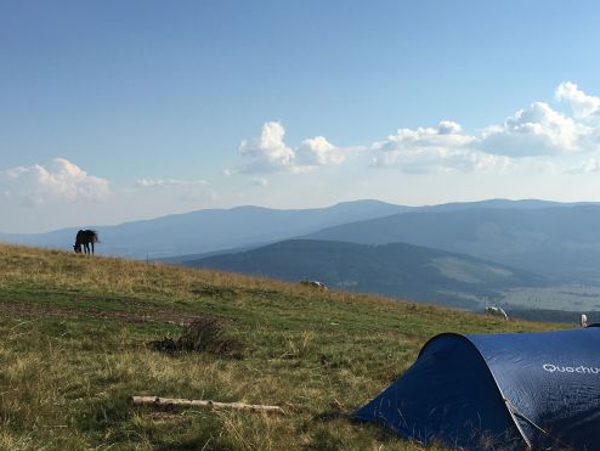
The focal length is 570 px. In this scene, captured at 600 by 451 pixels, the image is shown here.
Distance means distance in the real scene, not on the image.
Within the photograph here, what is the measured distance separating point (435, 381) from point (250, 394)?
3312 millimetres

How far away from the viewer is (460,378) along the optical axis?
9577mm

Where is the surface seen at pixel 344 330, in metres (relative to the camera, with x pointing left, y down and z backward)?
(-1.74, 4.11, -22.00)

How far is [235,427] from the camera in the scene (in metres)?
7.70

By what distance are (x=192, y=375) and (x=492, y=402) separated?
5.54 metres

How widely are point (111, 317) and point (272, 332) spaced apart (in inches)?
204

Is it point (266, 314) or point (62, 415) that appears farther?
point (266, 314)

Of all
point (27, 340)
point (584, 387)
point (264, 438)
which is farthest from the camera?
point (27, 340)

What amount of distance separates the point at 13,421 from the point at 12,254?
28191 mm

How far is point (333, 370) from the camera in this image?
541 inches

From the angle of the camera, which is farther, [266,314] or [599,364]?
[266,314]

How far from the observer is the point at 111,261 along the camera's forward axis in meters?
34.6

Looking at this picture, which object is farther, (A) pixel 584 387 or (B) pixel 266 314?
(B) pixel 266 314

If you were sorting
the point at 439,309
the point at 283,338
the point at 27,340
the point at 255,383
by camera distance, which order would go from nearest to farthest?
the point at 255,383 < the point at 27,340 < the point at 283,338 < the point at 439,309

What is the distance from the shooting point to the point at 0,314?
16.9m

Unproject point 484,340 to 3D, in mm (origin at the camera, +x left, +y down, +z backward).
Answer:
(-3364, 2117, -10083)

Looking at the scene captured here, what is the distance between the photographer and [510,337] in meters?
10.5

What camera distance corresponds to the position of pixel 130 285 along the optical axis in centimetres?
2782

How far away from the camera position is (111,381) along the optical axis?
404 inches

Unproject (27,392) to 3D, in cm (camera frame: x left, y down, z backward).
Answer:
(400, 247, -862)

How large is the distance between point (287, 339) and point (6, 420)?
32.6 ft

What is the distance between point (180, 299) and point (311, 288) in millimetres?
12980

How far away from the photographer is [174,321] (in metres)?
19.4
